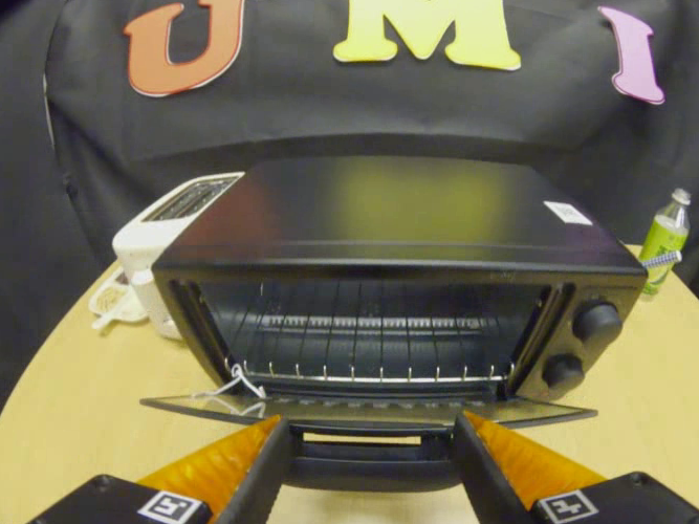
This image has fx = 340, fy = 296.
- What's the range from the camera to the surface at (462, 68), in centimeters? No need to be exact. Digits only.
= 49
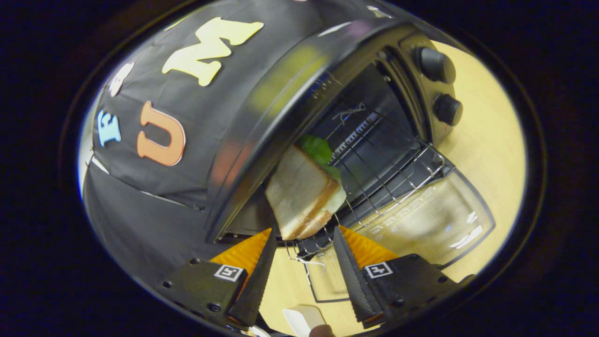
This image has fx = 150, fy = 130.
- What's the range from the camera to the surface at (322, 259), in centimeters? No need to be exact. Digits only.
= 21
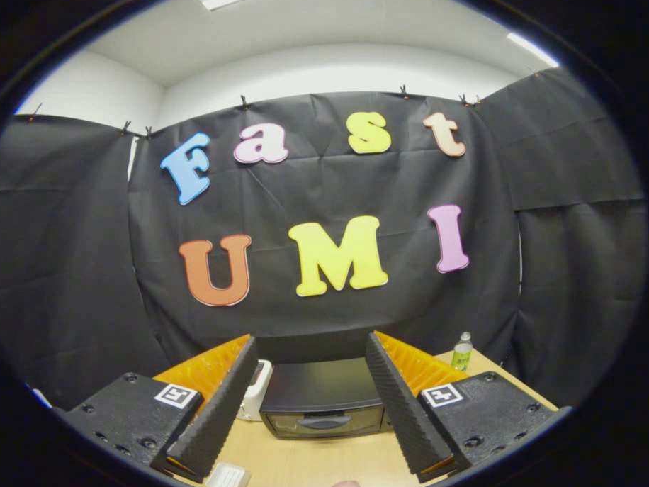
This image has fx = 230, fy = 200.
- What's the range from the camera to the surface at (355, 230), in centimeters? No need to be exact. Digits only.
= 87
